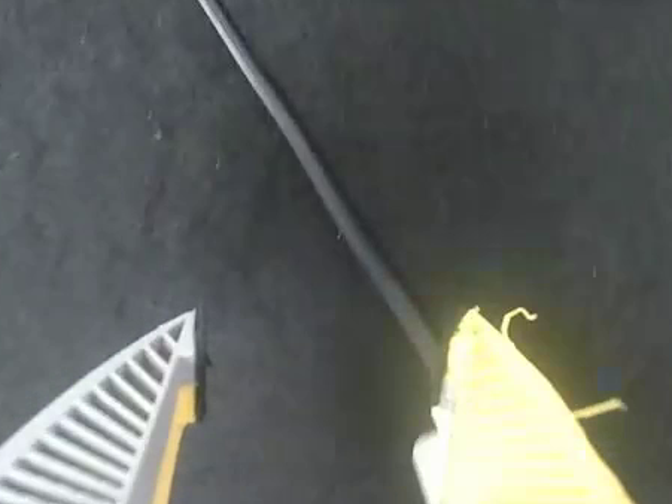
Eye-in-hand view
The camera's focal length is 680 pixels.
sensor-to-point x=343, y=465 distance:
17 cm.
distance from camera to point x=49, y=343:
16 cm.
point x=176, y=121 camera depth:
17 cm.
